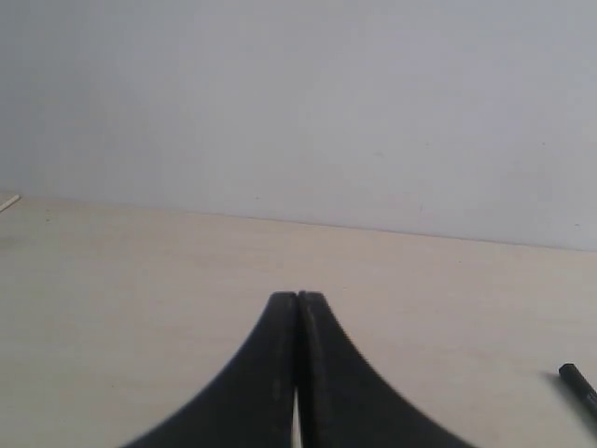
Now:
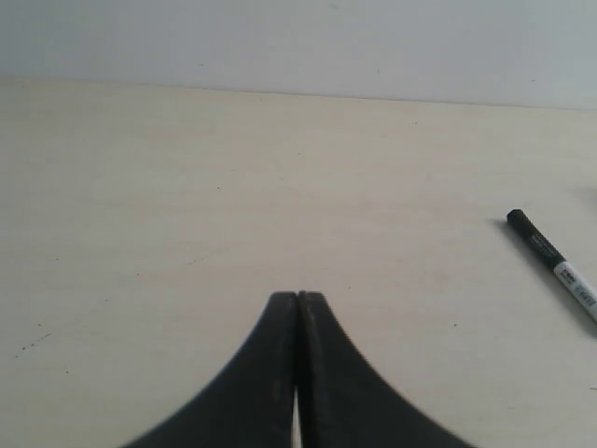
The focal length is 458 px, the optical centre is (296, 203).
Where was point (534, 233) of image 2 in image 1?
[589, 392]
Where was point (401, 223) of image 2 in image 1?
[449, 370]
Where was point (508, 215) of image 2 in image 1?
[560, 369]
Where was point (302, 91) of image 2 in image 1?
[349, 225]
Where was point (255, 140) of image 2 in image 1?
[303, 271]
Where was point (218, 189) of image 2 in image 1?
hidden
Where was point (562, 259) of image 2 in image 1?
out of view
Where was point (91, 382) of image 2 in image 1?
out of view
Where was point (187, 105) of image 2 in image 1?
[242, 233]
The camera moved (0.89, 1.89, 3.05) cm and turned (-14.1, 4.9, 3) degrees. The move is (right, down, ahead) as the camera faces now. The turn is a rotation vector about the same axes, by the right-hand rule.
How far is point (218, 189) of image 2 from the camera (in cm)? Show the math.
Match in image 1: hidden, so can't triangulate
Estimated depth ≈ 45.4 cm
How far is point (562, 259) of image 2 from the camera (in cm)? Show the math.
Match in image 1: out of view, so can't triangulate
Estimated depth ≈ 39.9 cm
